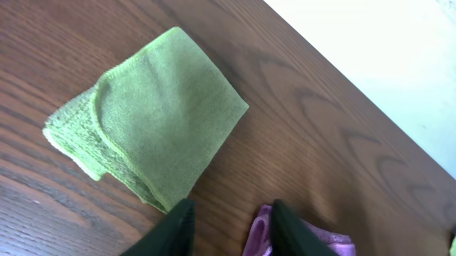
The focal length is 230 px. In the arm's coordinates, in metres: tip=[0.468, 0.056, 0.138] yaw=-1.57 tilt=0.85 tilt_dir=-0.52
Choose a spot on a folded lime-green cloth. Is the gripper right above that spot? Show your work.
Folded lime-green cloth: pixel (149, 121)
Where the gripper would land: (163, 198)
Error right in the picture ≈ -0.016 m
Error up in the picture ≈ 0.060 m
Picture right, in the arm's axes = (cos(yaw), sin(yaw)) = (cos(-1.57), sin(-1.57)) = (0.001, -1.000)
Picture up, in the arm's axes = (-sin(yaw), cos(yaw)) = (1.000, 0.001)
Move = error right × picture right + error up × picture up = -0.016 × (0.001, -1.000) + 0.060 × (1.000, 0.001) = (0.060, 0.016) m
New position = tip + move = (0.468, 0.056) + (0.060, 0.016) = (0.528, 0.072) m
Length of the move = √(0.060² + 0.016²) = 0.062 m
Lined up (within 0.02 m)? 0.062 ≥ 0.02, so no
